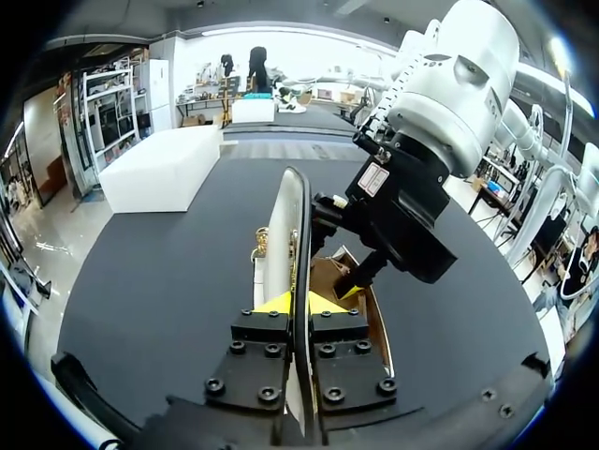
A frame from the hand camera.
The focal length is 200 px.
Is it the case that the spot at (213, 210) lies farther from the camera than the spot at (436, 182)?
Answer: Yes
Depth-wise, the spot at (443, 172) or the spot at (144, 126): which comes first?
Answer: The spot at (443, 172)
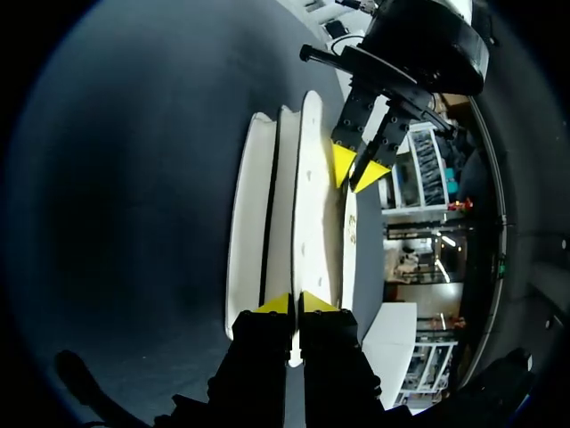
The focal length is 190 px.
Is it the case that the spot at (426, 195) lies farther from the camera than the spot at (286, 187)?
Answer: Yes
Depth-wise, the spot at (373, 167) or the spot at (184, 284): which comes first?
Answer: The spot at (184, 284)
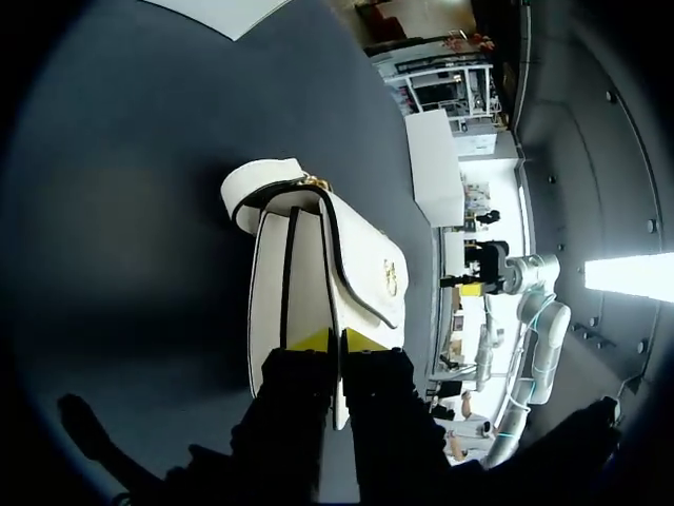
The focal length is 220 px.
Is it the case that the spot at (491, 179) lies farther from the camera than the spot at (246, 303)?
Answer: Yes
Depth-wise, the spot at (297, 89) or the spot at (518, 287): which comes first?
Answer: The spot at (297, 89)
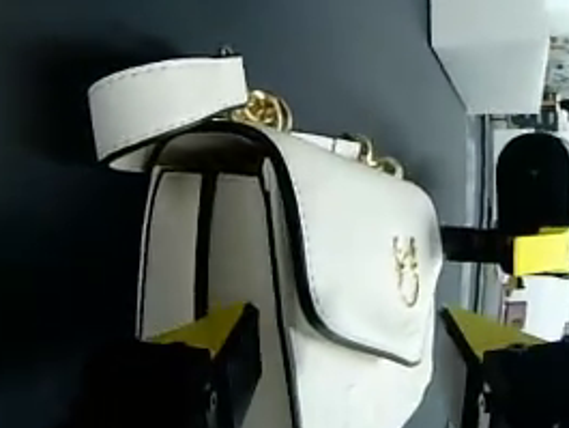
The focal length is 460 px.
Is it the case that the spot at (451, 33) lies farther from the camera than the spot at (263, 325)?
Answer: Yes
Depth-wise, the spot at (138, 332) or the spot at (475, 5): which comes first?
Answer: The spot at (138, 332)
